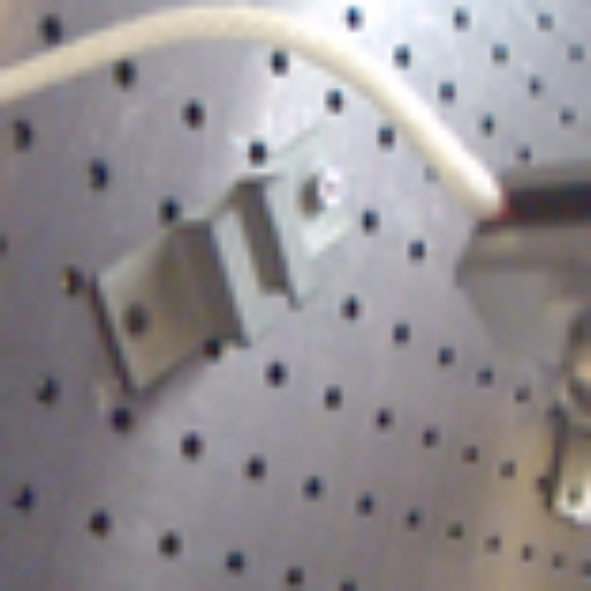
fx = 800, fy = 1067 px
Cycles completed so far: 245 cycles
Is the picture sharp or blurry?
The picture is blurry and looks low in resolution.
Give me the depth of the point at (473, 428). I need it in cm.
around 32.2 cm
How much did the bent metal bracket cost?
I can't tell the bracket's price from a photo.
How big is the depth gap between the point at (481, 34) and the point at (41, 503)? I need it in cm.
around 9.3 cm
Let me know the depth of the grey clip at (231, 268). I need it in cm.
around 22.4 cm
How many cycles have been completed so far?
245 cycles
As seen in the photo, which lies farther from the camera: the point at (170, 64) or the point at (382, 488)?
the point at (382, 488)
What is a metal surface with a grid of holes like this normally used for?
Mounting parts and fixtures
